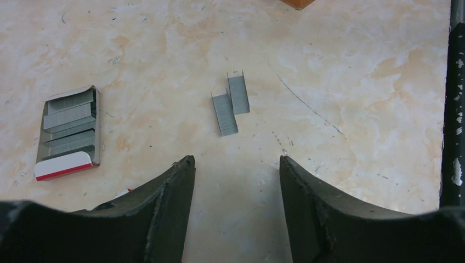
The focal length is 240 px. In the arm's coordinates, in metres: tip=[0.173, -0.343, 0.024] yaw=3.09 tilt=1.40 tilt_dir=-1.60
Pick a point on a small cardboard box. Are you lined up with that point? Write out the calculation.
Small cardboard box: at (68, 150)
Where the gripper would land if it went straight down: (238, 169)
Offset right in the picture ≈ -0.120 m
Offset up in the picture ≈ 0.013 m
Picture right, in the arm's axes = (cos(yaw), sin(yaw)) = (cos(3.09), sin(3.09)) = (-0.999, 0.052)
Picture up, in the arm's axes = (-sin(yaw), cos(yaw)) = (-0.052, -0.999)
Move = offset right * picture right + offset up * picture up = -0.120 * (-0.999, 0.052) + 0.013 * (-0.052, -0.999) = (0.119, -0.019) m
New position = tip + move = (0.173, -0.343) + (0.119, -0.019) = (0.292, -0.362) m
Distance to move = sqrt(0.119^2 + (-0.019)^2) = 0.121 m
Lined up (within 0.02 m)? 0.121 >= 0.02, so no
